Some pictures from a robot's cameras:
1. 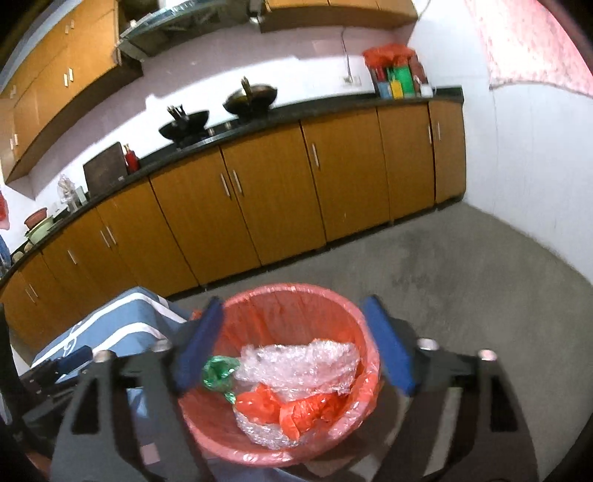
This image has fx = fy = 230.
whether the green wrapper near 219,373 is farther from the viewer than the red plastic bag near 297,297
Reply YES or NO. NO
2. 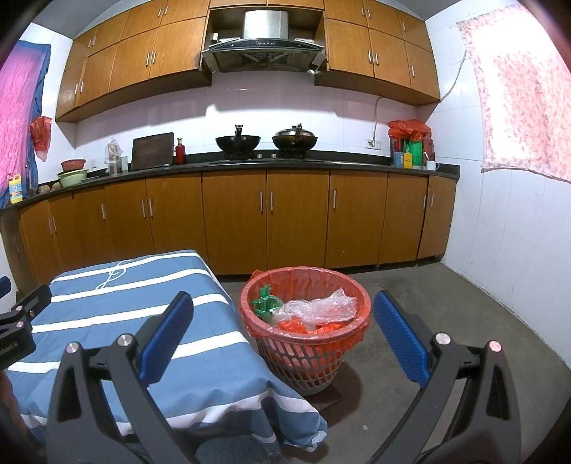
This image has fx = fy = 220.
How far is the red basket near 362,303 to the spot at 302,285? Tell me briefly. I'd say 19.9 cm.
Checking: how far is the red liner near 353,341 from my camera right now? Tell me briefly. 37.9 cm from the camera.
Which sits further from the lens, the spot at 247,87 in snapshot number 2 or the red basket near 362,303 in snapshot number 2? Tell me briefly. The farther one is the spot at 247,87 in snapshot number 2.
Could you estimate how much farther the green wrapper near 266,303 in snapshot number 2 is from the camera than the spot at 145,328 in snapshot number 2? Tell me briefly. The gap is 40.0 cm.
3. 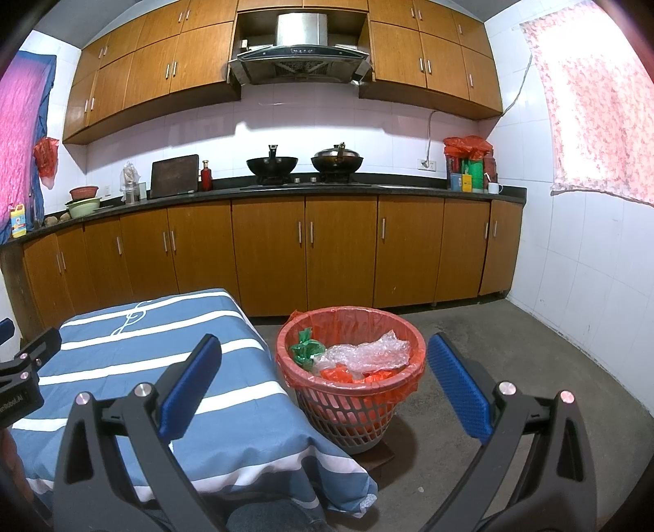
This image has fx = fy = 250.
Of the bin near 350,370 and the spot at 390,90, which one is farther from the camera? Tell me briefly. The spot at 390,90.
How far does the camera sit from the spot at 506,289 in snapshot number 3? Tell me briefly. Its depth is about 153.3 cm.
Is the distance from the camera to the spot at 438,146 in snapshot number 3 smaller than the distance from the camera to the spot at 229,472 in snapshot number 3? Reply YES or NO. NO
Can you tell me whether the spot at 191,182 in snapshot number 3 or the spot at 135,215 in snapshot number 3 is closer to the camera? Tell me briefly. the spot at 135,215 in snapshot number 3
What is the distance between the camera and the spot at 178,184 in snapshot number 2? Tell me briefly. 117.8 cm.
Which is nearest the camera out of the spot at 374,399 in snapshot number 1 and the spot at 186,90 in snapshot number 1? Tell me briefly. Pretty sure it's the spot at 374,399 in snapshot number 1.
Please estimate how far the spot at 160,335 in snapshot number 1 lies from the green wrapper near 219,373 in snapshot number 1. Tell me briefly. Around 18.5 cm, point to point.
